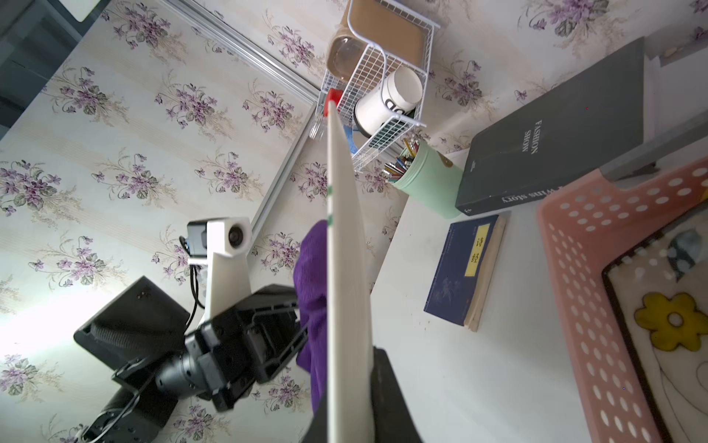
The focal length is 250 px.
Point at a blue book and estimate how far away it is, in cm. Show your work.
Location: (473, 242)
Opposite edges: (450, 321), (477, 218)
Apparent span = sqrt((477 - 450)^2 + (321 - 218)^2) = 106 px
Real span ≈ 18.5 cm
Distance = focal length * real span / apparent span = 250 * 18.5 / 106 = 43.6 cm
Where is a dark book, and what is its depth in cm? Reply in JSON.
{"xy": [581, 125], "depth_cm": 33.5}
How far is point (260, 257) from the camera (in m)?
0.72
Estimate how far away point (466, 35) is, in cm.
45.2
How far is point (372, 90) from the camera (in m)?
0.45
